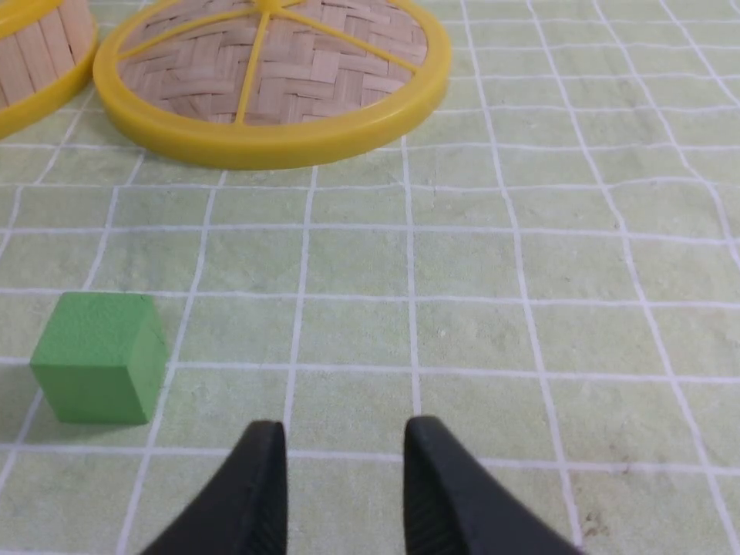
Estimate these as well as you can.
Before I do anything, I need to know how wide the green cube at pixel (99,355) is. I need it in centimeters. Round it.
Maybe 5 cm.
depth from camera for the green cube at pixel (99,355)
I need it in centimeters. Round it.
Somewhere near 24 cm.
